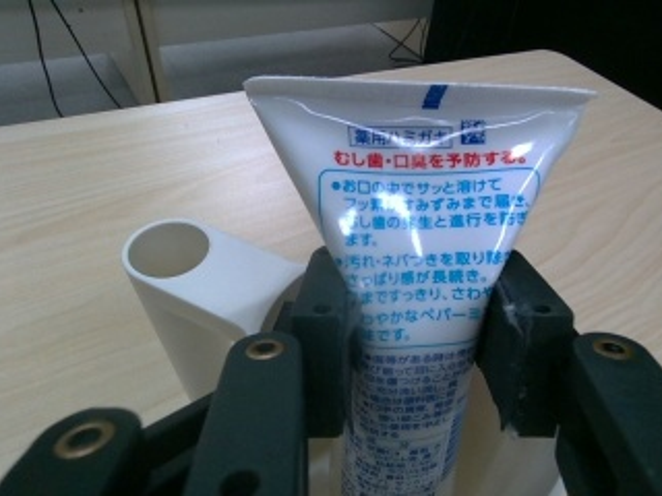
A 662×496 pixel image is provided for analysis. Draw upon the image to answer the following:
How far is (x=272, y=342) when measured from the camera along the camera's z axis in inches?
2.90

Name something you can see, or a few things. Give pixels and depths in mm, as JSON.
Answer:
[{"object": "toothpaste tube", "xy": [418, 236], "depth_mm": 83}, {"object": "white holder", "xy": [201, 290], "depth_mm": 110}]

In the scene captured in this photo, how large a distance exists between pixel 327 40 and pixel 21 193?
1775mm

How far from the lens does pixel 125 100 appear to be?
1443mm

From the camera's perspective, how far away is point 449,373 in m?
0.08

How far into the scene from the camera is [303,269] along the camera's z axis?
11.3cm

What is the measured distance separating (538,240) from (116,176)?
0.26m

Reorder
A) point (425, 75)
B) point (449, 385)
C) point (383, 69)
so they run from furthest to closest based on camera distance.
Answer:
point (383, 69), point (425, 75), point (449, 385)

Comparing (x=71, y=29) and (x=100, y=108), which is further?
(x=100, y=108)

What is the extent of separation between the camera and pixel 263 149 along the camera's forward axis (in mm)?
314

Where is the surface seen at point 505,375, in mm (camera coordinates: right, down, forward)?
(31, 23, 77)

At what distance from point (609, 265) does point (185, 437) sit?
0.28 meters

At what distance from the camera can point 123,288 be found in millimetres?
229

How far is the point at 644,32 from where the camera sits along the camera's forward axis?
2.619ft

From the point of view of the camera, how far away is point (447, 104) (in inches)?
3.23

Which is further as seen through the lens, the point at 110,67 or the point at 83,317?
the point at 110,67

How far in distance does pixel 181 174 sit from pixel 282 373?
0.25 m

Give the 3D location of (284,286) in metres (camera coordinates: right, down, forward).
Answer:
(-0.011, 0.009, 0.110)
